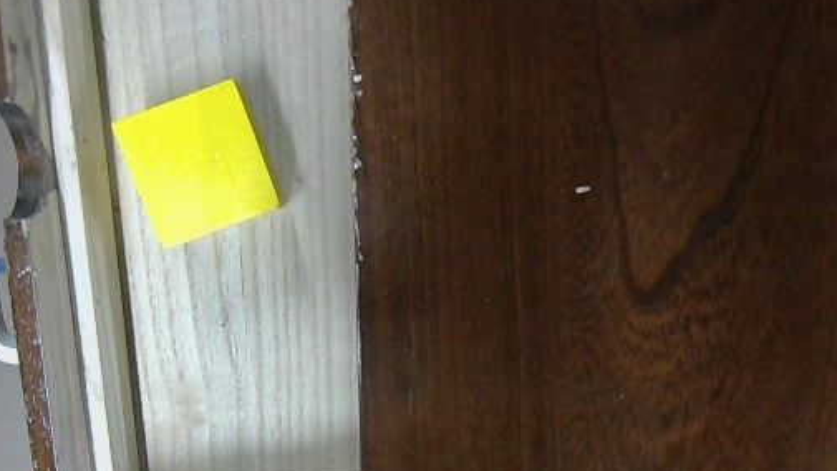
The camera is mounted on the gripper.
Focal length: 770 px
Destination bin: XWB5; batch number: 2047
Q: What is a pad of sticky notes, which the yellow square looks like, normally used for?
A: Writing short notes or reminders
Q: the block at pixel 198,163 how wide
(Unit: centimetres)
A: 5.0
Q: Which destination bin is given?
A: XWB5
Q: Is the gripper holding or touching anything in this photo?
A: No gripper fingers are clearly visible, and nothing can be seen being held.
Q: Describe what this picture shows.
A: A bright yellow square object lies on a pale wooden surface beside a dark brown wood-grain panel, with a light wooden strip and some partly seen items at the left edge.
